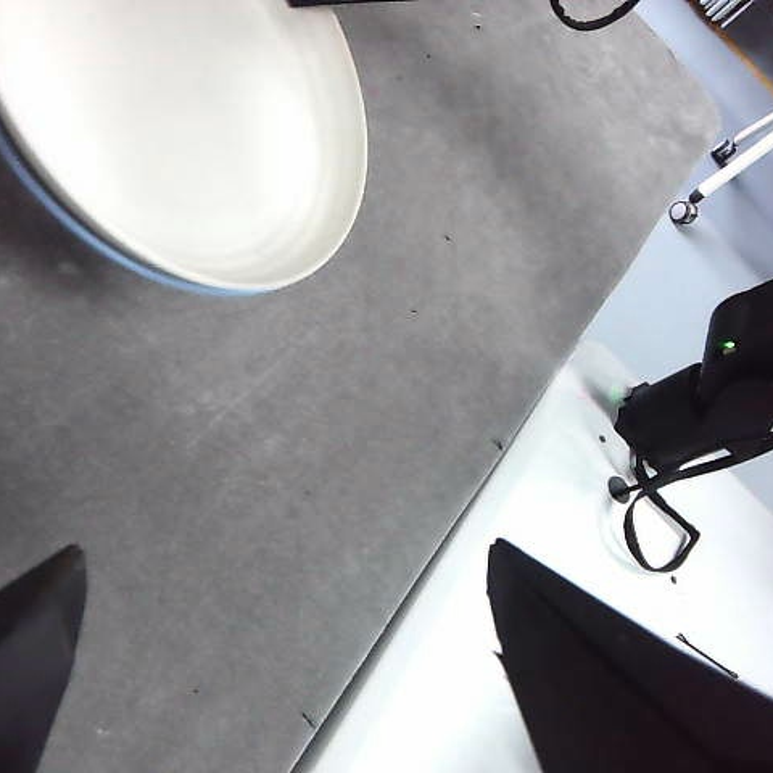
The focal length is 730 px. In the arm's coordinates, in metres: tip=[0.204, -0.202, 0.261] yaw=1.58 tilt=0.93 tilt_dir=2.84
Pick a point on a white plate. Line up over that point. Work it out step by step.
White plate: pixel (166, 131)
Going straight down, the gripper lands at: (82, 708)
Gap right in the image ≈ -0.008 m, ignoring height (the point only appears right of the landing spot because of the viewpoint)
Gap up in the image ≈ 0.246 m
Image right, in the arm's axes = (cos(yaw), sin(yaw)) = (cos(1.58), sin(1.58)) = (-0.009, 1.000)
Image up, in the arm's axes = (-sin(yaw), cos(yaw)) = (-1.000, -0.009)
Move = gap right × image right + gap up × image up = -0.008 × (-0.009, 1.000) + 0.246 × (-1.000, -0.009) = (-0.246, -0.010) m
Target = tip + move = (0.204, -0.202) + (-0.246, -0.010) = (-0.042, -0.212) m
Distance to move = √((-0.246)² + (-0.010)²) = 0.246 m
Lined up already (within 0.02 m)? 0.246 ≥ 0.02, so no
